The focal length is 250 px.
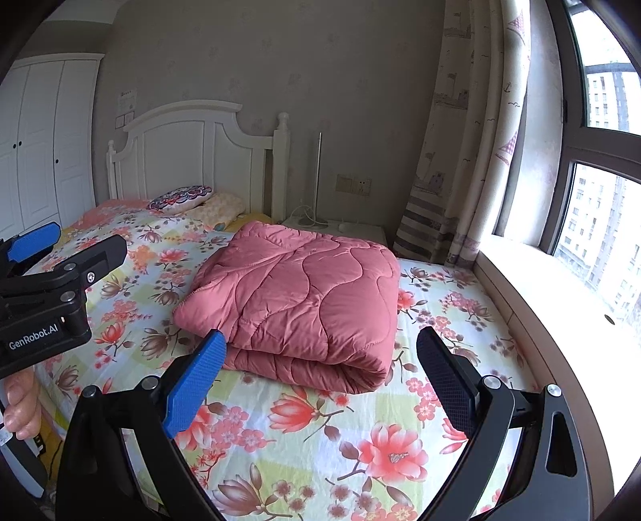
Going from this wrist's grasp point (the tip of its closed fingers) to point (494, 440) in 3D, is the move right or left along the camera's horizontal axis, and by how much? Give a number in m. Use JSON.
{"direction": "right", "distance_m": 0.045}

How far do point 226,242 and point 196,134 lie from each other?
1.010 metres

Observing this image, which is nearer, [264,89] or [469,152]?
[469,152]

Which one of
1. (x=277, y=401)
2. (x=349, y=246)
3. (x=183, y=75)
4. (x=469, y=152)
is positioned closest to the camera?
(x=277, y=401)

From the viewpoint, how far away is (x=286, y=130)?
1109 mm

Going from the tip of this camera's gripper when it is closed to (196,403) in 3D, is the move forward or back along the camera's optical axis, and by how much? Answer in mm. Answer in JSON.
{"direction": "back", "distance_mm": 54}

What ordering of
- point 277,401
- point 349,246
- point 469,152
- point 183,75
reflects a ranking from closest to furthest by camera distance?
point 277,401 < point 349,246 < point 469,152 < point 183,75

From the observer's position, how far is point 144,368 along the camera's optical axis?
0.260 m

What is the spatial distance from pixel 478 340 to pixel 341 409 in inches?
11.04

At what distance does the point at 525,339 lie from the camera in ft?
1.081

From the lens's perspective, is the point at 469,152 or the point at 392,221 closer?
the point at 469,152

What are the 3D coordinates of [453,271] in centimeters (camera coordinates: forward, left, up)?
(58.9, -35.1, -1.8)

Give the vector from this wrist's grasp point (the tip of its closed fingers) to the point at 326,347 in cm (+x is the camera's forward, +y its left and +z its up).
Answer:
(10.1, -0.4, -4.4)

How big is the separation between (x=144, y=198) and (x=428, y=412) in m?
1.916

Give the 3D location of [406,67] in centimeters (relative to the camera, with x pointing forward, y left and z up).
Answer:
(90.3, -43.4, 100.5)

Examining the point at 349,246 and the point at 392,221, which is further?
the point at 392,221

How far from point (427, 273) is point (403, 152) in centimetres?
83.1

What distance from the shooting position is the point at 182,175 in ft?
4.238

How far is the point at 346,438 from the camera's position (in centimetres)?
22.3

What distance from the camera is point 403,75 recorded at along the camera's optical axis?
0.929 metres

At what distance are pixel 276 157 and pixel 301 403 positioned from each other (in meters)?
1.182

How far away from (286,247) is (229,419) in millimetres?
260

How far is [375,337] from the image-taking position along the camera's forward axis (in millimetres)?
234

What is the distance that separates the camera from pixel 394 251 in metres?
1.050

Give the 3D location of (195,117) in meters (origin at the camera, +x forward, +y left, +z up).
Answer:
(1.116, 0.743, 0.863)

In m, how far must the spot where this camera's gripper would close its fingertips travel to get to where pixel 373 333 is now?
0.124

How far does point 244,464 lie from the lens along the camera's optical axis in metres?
0.182
